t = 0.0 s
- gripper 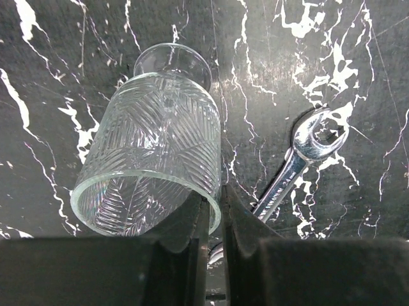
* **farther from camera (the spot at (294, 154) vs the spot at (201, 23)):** the spot at (294, 154)
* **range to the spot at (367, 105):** 0.226 m
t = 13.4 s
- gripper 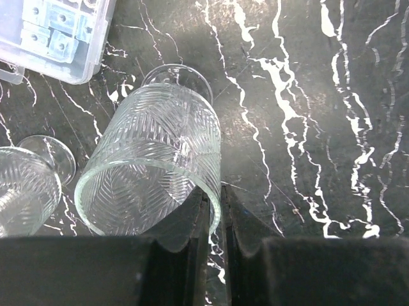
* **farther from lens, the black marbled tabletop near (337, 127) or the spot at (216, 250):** the spot at (216, 250)
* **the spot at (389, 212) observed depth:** 0.303 m
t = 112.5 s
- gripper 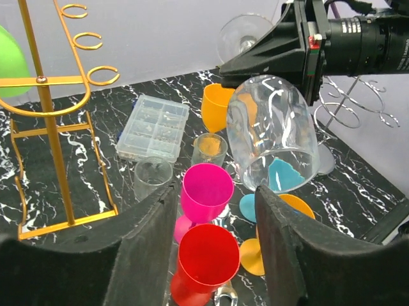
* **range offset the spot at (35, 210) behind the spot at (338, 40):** 0.272 m
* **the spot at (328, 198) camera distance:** 0.684 m
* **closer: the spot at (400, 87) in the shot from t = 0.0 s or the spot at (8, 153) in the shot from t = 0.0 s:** the spot at (400, 87) in the shot from t = 0.0 s
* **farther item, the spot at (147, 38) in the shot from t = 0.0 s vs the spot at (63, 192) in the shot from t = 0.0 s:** the spot at (63, 192) in the shot from t = 0.0 s
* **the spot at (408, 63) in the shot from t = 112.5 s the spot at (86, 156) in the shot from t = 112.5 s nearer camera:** the spot at (408, 63) in the shot from t = 112.5 s
